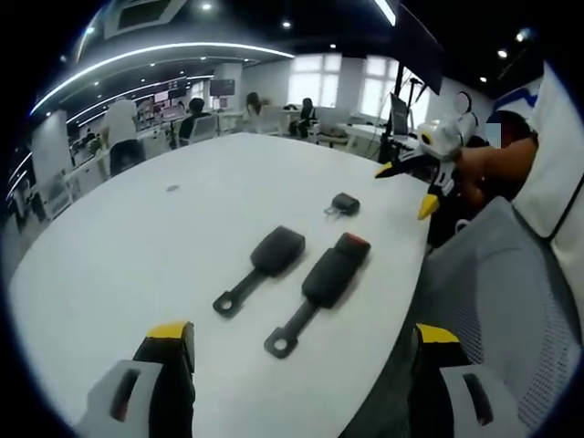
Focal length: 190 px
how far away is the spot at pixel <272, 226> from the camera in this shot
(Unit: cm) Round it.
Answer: approximately 33 cm
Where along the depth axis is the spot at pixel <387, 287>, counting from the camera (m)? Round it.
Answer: approximately 0.25 m
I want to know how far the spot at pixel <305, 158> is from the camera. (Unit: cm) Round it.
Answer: approximately 67 cm
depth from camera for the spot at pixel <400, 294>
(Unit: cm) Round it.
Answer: approximately 24 cm
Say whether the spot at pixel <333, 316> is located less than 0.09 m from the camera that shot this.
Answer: no
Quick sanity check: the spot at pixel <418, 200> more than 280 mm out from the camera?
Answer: yes
